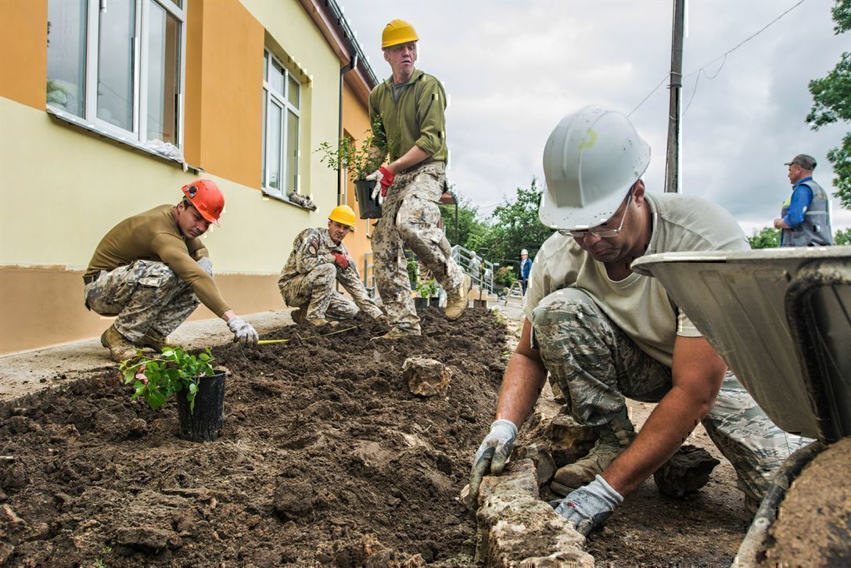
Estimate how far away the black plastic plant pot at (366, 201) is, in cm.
444.9
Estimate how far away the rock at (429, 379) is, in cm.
292.6
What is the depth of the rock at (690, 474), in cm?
207.8
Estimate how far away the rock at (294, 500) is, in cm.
161.9
